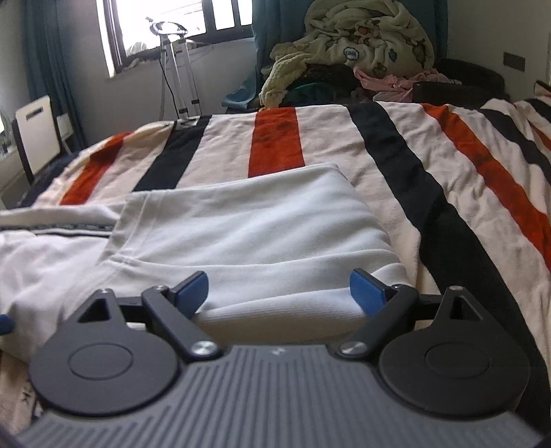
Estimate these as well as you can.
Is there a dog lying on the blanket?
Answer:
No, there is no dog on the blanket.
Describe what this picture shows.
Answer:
A dark gripper reaches toward pale fabric lying on a blanket with black and red-orange stripes, with a window and a heap of cloth in the background.
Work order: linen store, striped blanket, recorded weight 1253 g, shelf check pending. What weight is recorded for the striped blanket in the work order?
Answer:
1253 g
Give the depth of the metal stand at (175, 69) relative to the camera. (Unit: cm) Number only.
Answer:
121.8
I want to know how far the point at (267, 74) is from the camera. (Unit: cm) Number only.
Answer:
131.1
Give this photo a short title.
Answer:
Gripper over a striped bed
